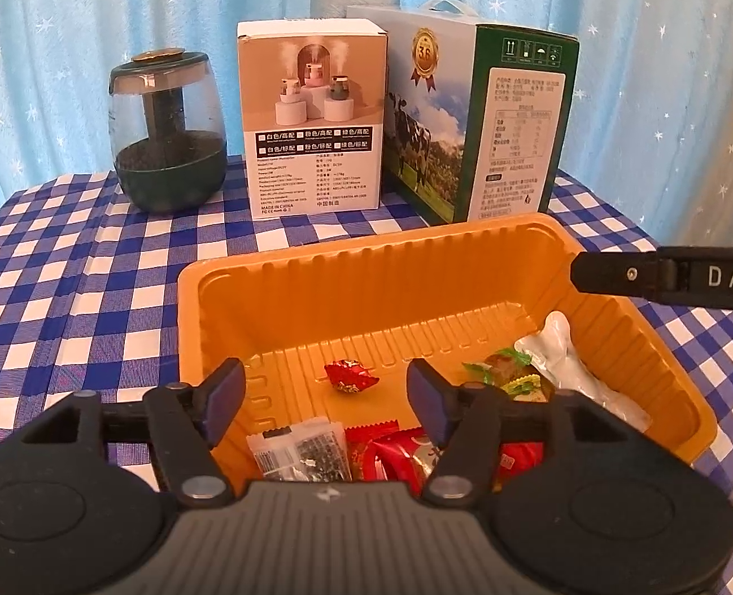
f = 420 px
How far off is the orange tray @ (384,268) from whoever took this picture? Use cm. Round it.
Looks like 27 centimetres.
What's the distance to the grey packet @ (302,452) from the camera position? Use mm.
The camera is 195 millimetres from the grey packet @ (302,452).
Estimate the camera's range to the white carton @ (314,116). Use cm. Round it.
About 36 centimetres.
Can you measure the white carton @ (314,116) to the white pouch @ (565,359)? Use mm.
Estimated: 291 millimetres.
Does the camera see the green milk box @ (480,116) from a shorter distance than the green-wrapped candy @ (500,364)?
No
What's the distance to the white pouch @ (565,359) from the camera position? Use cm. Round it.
Close to 26 centimetres.
